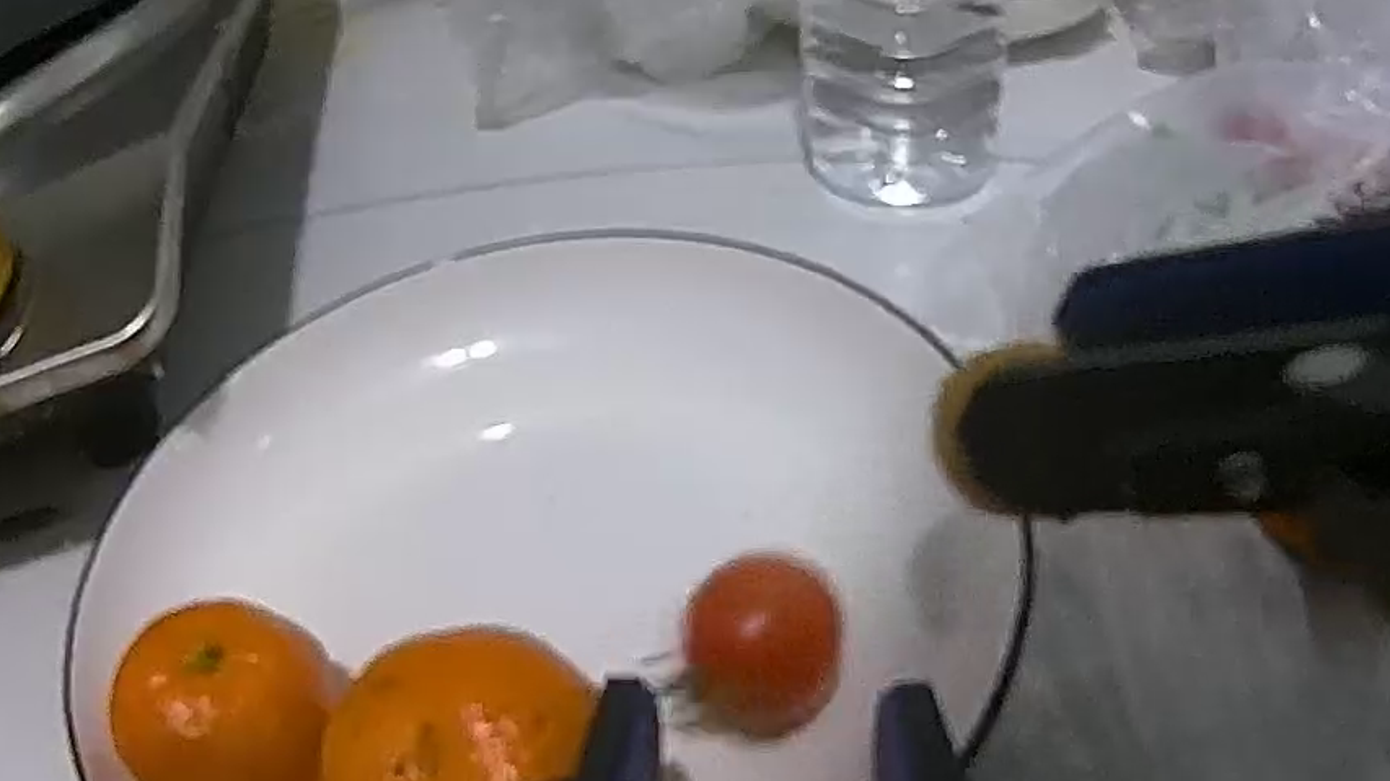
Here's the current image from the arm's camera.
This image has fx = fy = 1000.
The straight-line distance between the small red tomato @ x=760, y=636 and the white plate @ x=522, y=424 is 9.5cm.
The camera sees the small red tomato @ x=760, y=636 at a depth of 15.1cm.
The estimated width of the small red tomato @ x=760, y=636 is 2.6cm.
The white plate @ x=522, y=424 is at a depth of 22.2cm.
